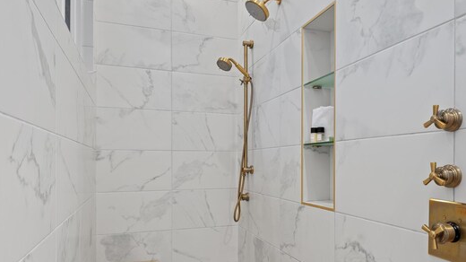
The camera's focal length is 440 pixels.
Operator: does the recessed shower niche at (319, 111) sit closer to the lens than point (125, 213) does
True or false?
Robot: true
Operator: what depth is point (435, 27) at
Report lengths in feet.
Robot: 3.5 feet
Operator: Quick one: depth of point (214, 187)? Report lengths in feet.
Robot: 8.6 feet
